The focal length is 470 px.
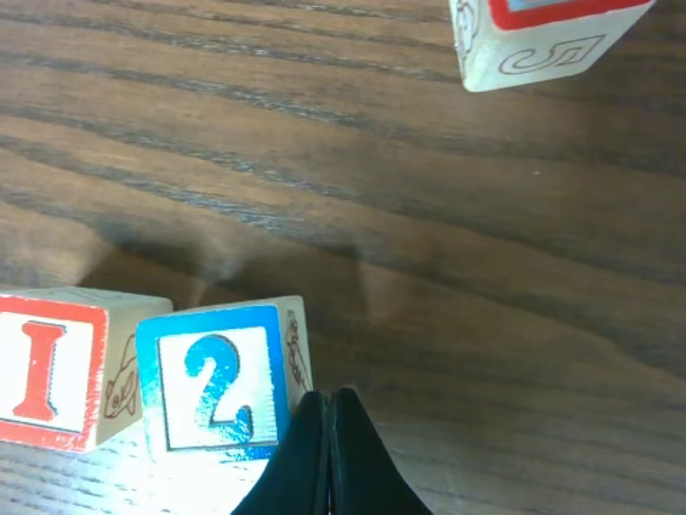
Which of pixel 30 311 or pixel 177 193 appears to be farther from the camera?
pixel 177 193

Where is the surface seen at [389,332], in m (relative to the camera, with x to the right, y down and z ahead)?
(0.011, 0.019, 0.116)

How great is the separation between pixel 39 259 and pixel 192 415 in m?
0.074

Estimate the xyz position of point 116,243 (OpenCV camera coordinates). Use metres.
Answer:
(-0.061, -0.004, 0.122)

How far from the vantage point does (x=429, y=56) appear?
4.62 inches

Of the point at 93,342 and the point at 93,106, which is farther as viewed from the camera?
the point at 93,106

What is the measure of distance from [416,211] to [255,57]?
59mm

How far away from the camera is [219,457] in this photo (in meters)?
0.085

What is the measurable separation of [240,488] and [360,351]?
47 millimetres

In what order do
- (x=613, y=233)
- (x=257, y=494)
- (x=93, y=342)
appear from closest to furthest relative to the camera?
(x=257, y=494), (x=93, y=342), (x=613, y=233)

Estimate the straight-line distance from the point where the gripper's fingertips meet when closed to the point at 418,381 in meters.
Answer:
0.031

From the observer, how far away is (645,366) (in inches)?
4.36

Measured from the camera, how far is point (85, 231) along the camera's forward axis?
0.404ft

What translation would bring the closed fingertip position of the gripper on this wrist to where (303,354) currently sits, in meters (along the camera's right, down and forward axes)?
(-0.005, -0.012, 0.012)

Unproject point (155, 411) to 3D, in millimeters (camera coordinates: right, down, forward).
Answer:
(-36, 29, 87)

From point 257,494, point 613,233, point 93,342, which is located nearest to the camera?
point 257,494

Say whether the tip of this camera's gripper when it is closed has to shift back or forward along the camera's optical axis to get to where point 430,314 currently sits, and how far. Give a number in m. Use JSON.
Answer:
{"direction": "forward", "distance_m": 0.020}

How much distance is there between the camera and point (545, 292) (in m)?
0.113

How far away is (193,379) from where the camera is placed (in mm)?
86

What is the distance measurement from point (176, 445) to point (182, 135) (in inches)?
3.06

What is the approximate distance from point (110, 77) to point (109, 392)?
0.085 meters

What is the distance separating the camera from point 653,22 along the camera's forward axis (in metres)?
0.113

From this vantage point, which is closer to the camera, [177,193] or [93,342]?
[93,342]

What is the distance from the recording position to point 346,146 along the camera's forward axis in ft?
0.388

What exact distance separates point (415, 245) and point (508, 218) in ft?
0.076

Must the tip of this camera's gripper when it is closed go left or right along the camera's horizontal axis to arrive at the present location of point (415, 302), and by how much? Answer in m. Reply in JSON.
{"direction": "right", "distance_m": 0.022}

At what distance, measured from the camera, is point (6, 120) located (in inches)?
4.97
